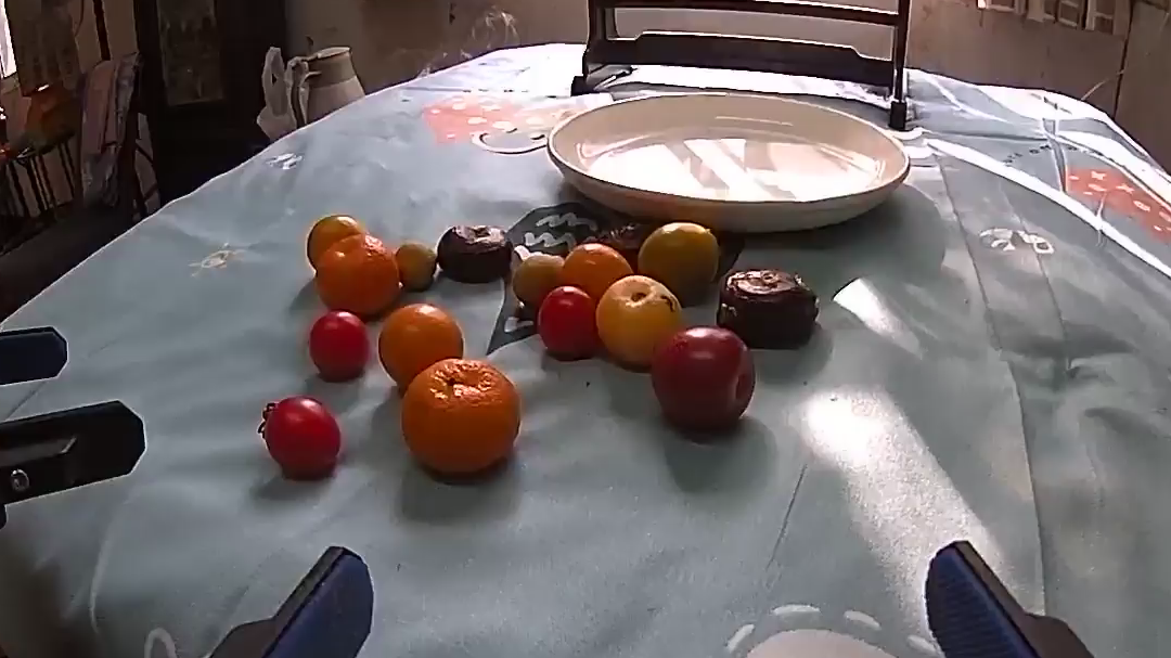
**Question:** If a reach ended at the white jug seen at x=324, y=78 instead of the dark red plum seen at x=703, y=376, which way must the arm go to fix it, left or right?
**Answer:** Right

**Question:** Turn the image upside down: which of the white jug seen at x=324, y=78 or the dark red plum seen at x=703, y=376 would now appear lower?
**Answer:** The white jug

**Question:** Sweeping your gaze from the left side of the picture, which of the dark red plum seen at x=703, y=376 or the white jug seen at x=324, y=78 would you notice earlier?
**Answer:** The white jug

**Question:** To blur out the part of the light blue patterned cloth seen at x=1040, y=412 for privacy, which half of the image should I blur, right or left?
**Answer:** Right

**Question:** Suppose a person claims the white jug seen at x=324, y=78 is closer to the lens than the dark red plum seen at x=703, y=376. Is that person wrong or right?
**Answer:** Wrong

